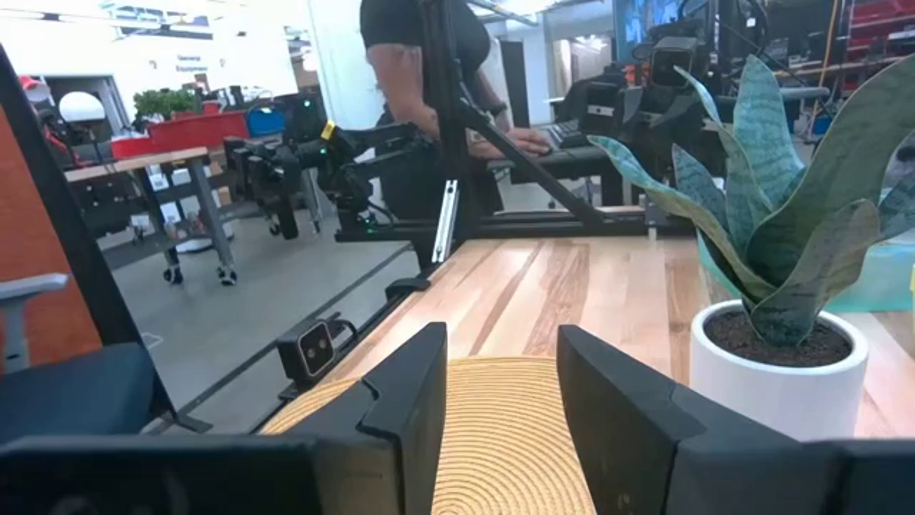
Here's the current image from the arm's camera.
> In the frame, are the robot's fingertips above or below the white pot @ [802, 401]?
above
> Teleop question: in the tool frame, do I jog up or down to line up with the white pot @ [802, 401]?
down
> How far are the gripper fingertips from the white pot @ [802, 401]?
24.6 centimeters
